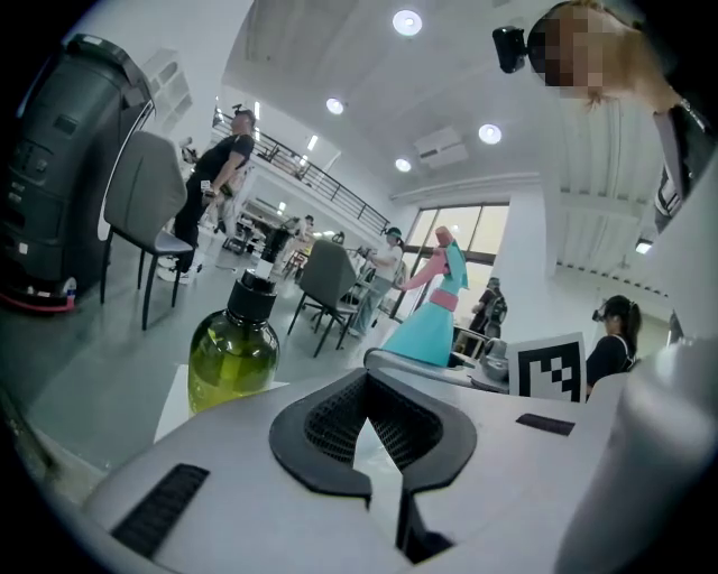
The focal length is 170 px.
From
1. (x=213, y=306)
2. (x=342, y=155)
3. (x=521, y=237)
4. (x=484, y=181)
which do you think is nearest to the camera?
(x=213, y=306)

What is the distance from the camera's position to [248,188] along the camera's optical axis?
4160 mm

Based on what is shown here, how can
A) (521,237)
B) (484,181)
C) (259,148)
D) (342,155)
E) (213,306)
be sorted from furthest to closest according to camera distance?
(342,155) → (259,148) → (484,181) → (521,237) → (213,306)

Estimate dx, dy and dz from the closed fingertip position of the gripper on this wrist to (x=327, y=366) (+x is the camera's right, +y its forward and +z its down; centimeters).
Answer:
(-28.8, 107.8, 56.4)

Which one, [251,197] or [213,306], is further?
[251,197]

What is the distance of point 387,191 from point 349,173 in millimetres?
1843

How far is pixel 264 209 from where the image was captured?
5.424 metres

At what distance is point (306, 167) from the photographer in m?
5.289

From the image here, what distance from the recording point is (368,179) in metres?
6.295

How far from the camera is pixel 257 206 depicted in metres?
5.255

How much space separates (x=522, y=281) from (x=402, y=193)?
5.386 m

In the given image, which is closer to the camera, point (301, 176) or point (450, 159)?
point (450, 159)

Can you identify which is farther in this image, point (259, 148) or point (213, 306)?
point (259, 148)

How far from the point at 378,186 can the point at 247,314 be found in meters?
7.694

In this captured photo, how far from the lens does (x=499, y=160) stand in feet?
10.862

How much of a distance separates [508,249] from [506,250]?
0.059 m

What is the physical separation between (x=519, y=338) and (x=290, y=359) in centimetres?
377.7

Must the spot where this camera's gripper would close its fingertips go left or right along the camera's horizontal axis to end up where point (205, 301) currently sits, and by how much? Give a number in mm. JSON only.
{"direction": "left", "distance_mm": 1351}

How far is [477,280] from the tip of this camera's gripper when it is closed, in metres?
4.717

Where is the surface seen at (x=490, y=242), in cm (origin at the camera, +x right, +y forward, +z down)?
(335.7, 387.4, -109.6)

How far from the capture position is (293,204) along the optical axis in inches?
221.22

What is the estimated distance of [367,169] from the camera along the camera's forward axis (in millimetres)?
6192

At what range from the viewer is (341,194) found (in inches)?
233.04

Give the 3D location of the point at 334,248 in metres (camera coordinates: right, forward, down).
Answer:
(-0.195, 1.102, -0.235)

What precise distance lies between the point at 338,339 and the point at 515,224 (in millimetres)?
4614

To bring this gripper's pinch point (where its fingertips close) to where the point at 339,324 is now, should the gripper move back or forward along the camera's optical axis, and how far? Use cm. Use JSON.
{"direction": "forward", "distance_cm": 221.7}

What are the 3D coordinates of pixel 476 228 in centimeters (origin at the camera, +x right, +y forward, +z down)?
(324.4, 431.9, -162.2)
